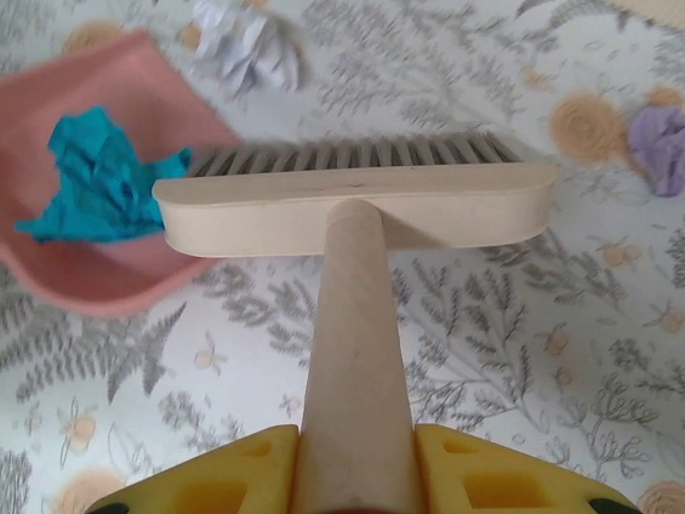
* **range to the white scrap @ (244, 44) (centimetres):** 28.3
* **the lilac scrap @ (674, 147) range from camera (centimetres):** 25.9
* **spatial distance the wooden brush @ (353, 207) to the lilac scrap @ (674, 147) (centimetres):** 20.9
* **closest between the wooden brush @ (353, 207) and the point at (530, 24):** wooden brush @ (353, 207)
